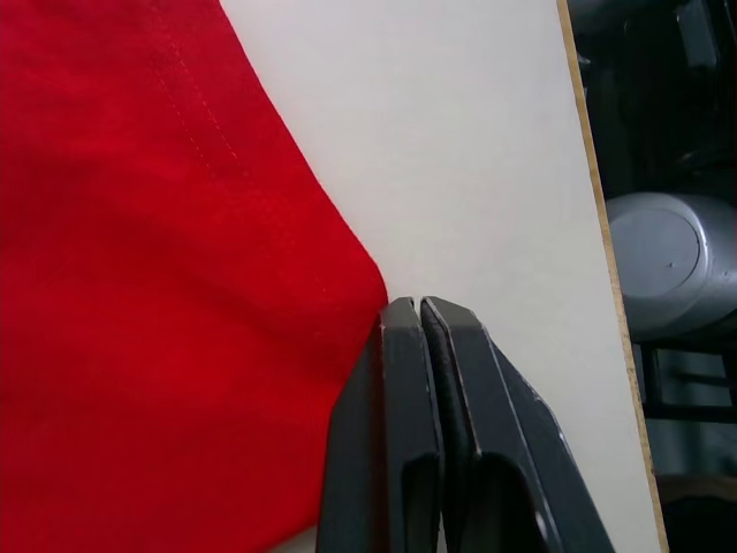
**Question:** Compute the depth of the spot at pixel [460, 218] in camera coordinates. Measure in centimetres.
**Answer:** Maybe 11.3 cm.

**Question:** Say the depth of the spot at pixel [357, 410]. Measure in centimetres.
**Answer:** About 6.5 cm.

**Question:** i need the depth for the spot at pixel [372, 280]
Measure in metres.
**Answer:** 0.102 m from the camera.

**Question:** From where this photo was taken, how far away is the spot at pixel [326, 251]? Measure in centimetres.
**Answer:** Estimated at 10.1 cm.

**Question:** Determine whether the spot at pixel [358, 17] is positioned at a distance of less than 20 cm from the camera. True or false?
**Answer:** True.

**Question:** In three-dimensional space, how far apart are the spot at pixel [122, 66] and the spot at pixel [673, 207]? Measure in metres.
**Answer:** About 0.315 m.

